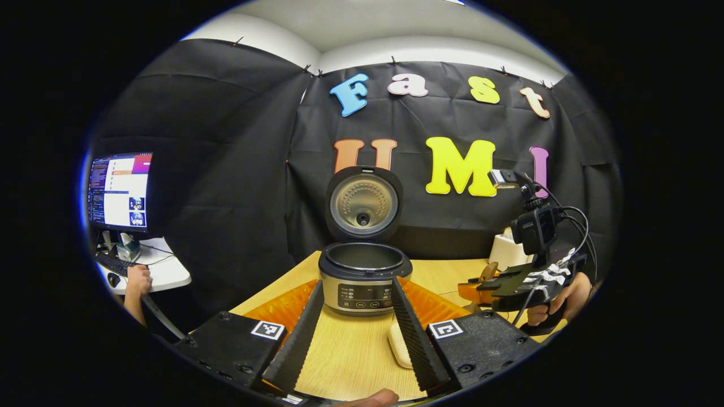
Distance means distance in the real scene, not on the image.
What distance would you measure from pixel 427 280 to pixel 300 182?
763mm

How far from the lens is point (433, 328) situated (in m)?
0.06

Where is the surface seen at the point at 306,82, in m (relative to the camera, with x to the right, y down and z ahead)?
(-0.370, -0.943, 0.899)

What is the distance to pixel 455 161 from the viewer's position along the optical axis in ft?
2.23

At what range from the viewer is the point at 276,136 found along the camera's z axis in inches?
32.17

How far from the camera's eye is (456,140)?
2.199ft

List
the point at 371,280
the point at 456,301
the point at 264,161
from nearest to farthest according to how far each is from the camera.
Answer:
the point at 371,280, the point at 456,301, the point at 264,161

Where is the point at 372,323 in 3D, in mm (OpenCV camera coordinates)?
(24, 285, 301)

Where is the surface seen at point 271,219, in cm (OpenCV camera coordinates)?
(-45.7, 8.3, 83.5)

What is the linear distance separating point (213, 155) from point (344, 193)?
0.65m

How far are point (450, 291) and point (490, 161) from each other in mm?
623

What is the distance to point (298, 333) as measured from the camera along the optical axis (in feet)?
0.22

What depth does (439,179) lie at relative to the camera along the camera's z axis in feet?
2.33

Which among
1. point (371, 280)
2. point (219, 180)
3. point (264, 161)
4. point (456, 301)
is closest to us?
point (371, 280)

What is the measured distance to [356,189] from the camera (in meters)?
0.47

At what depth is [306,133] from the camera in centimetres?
87.9

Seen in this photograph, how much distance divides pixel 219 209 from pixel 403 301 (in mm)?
841

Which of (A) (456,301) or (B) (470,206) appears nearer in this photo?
(A) (456,301)

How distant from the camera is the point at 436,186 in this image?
718mm

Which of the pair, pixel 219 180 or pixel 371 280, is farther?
pixel 219 180

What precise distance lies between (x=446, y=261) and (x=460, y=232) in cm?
16.8

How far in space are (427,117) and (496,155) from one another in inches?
14.83
